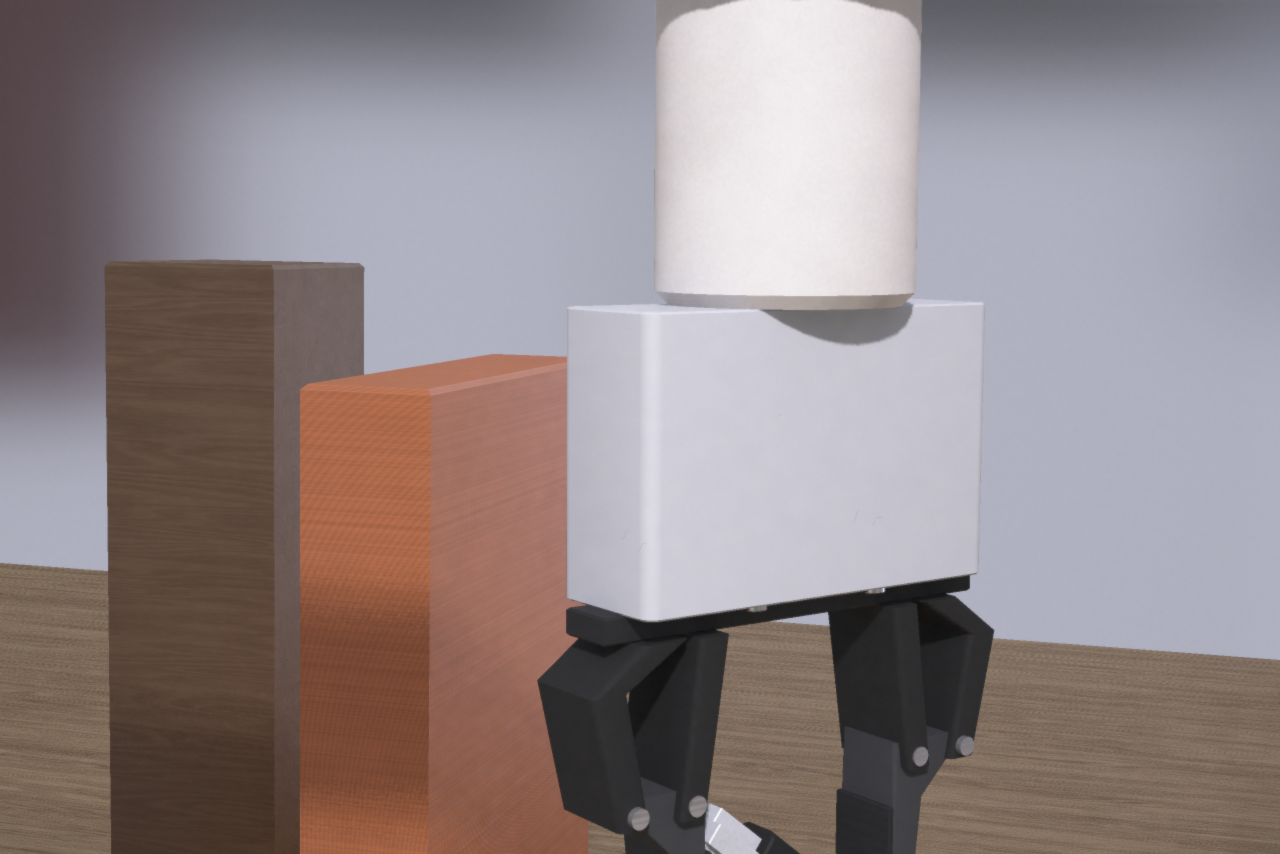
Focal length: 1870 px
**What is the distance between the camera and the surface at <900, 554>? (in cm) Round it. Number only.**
42

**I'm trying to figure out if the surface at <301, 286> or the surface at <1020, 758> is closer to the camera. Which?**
surface at <301, 286>

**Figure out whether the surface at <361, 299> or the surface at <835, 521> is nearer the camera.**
surface at <835, 521>

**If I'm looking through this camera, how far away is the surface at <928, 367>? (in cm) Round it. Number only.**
42

